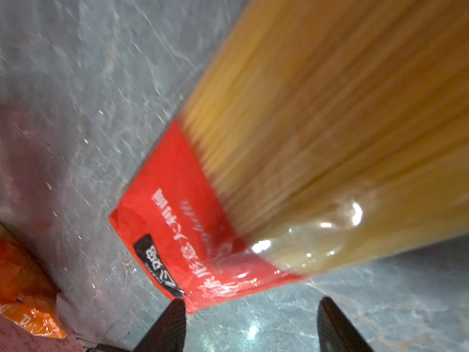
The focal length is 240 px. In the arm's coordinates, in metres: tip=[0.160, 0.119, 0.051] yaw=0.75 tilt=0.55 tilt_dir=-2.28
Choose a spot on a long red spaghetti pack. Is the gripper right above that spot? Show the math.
Long red spaghetti pack: pixel (171, 223)
Going straight down, the gripper lands at: (258, 292)
Offset right in the image ~ -0.048 m
Offset up in the image ~ 0.015 m
Image right, in the arm's axes = (cos(yaw), sin(yaw)) = (cos(0.75), sin(0.75)) = (0.732, 0.682)
Image up, in the arm's axes = (-sin(yaw), cos(yaw)) = (-0.682, 0.732)
Move = offset right * image right + offset up * image up = -0.048 * (0.732, 0.682) + 0.015 * (-0.682, 0.732) = (-0.045, -0.022) m
New position = tip + move = (0.160, 0.119) + (-0.045, -0.022) = (0.115, 0.097) m
Length of the move = sqrt((-0.045)**2 + (-0.022)**2) = 0.050 m
Lined up (within 0.02 m)? 0.050 >= 0.02, so no
